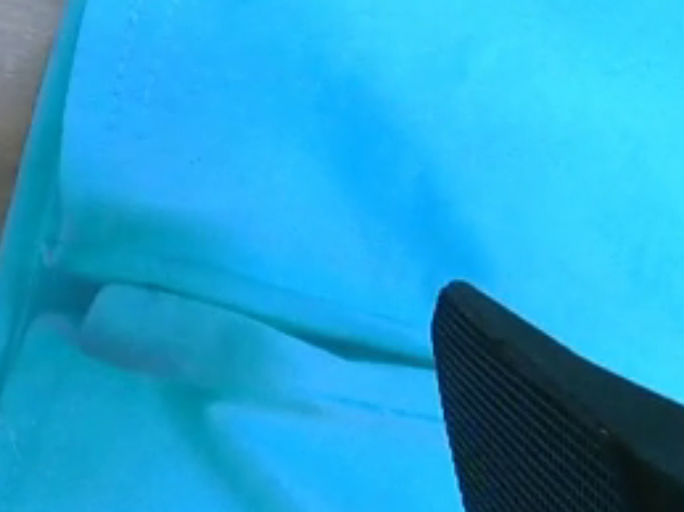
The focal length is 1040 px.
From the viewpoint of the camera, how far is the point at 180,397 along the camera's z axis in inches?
8.38

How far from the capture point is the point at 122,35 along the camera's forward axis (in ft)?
0.637

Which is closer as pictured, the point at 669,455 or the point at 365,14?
the point at 669,455

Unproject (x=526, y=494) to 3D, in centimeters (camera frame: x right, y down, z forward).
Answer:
(1.9, 2.5, 11.4)

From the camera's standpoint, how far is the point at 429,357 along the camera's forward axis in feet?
0.724

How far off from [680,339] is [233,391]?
102 millimetres

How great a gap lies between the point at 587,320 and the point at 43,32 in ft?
0.432

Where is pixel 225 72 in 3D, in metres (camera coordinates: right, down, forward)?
(-0.023, -0.036, 0.201)

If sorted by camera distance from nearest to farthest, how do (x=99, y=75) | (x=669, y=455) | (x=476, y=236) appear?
(x=669, y=455), (x=99, y=75), (x=476, y=236)

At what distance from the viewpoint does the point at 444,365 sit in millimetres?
151

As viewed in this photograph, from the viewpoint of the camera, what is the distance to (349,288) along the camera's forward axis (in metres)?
0.215

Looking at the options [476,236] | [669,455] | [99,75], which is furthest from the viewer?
[476,236]

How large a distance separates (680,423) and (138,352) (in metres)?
0.130

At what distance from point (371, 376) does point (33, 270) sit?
2.84 inches

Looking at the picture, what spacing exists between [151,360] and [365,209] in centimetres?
5.3

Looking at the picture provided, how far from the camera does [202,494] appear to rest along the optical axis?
217 mm

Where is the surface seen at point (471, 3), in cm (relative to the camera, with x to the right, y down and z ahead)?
(2.7, -5.3, 22.0)

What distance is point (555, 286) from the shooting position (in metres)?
0.232

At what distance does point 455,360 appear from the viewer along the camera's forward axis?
14.5cm

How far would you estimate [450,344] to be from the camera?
14.9 cm

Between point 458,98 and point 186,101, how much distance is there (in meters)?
0.058

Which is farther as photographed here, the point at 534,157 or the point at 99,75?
the point at 534,157
